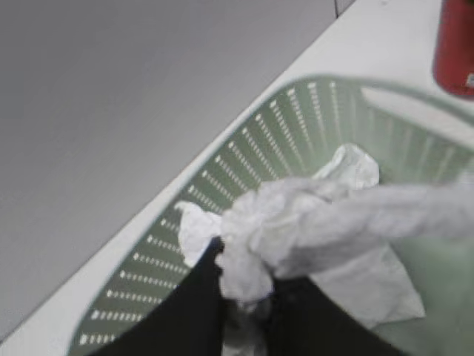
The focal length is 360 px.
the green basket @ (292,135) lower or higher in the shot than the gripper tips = higher
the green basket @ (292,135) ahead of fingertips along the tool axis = 0.125 meters
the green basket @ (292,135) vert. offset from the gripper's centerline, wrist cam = up by 0.010 meters
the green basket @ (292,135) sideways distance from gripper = right by 0.031 meters
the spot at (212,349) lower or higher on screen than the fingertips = lower
